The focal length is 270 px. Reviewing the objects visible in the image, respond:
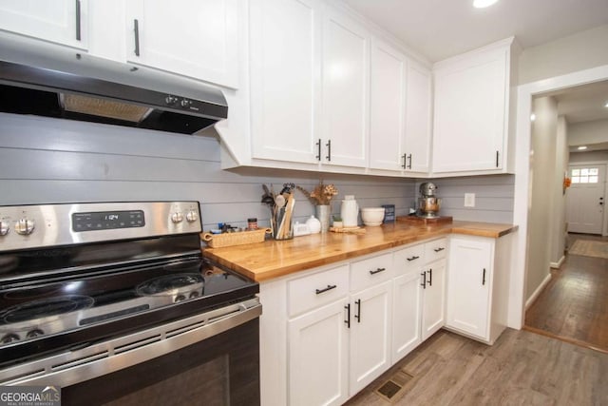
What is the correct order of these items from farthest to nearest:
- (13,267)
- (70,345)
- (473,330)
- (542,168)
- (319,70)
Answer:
1. (542,168)
2. (473,330)
3. (319,70)
4. (13,267)
5. (70,345)

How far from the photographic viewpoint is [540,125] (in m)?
2.68

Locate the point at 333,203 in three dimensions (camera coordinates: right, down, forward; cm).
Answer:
(23, 1, 208)

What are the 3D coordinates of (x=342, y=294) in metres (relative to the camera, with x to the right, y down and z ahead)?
(0.19, 0.44, 1.29)

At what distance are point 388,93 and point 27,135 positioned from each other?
6.57ft

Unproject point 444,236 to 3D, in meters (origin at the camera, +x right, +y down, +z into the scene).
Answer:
(1.06, 0.25, 2.01)

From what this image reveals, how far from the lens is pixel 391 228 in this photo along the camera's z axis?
2.06 m

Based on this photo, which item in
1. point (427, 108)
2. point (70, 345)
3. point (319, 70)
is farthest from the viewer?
point (427, 108)

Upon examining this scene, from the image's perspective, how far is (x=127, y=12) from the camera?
944mm

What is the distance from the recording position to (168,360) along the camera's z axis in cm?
73

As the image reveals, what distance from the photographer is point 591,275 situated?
359 centimetres

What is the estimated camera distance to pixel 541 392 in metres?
1.55

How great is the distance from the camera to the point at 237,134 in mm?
1238

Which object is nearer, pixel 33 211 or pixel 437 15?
pixel 33 211

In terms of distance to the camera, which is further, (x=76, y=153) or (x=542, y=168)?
(x=542, y=168)

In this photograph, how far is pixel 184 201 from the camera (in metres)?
1.32

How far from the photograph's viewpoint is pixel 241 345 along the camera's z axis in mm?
884

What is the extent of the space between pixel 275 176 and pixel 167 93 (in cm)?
86

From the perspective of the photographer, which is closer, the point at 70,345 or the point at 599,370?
the point at 70,345

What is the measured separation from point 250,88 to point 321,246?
846 millimetres

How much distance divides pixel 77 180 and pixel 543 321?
354 cm

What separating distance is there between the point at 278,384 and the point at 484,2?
231 centimetres

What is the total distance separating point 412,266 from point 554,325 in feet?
5.61
